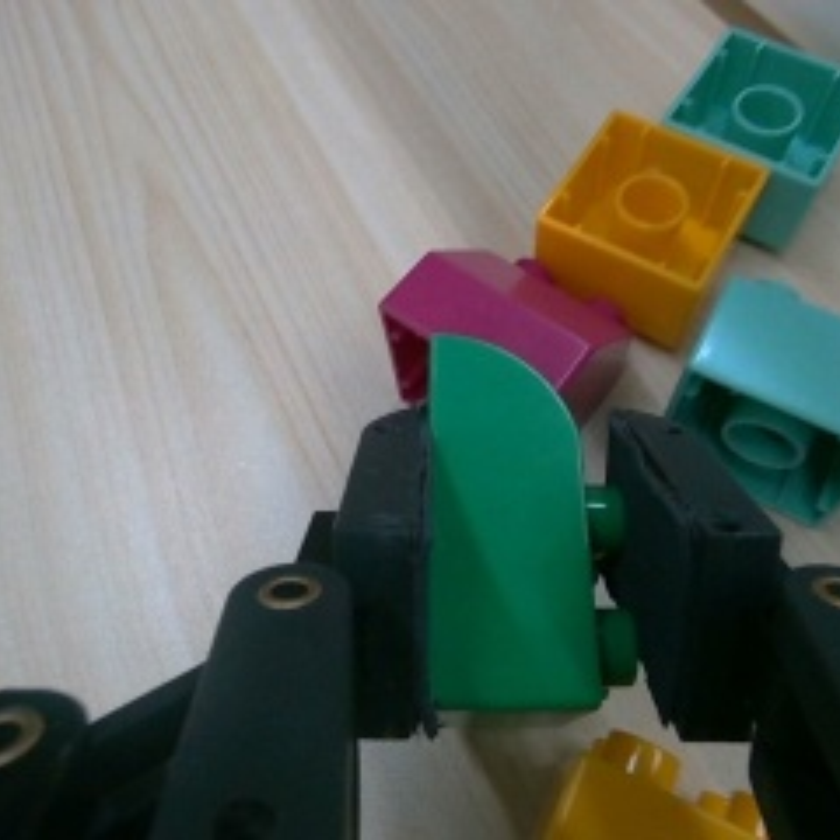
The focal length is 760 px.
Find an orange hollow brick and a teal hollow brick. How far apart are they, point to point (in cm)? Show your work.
Orange hollow brick: at (652, 201), depth: about 14.1 cm
Teal hollow brick: at (803, 386), depth: about 10.8 cm
Offset in the image plane: about 3.8 cm
Depth offset = 14.1 - 10.8 = 3.3 cm
Distance = sqrt(offset in the image plane^2 + depth offset^2) = sqrt(3.8^2 + 3.3^2) = 5.0 cm
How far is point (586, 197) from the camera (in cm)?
14.4
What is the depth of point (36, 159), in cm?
17.9
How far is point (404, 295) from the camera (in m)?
0.116
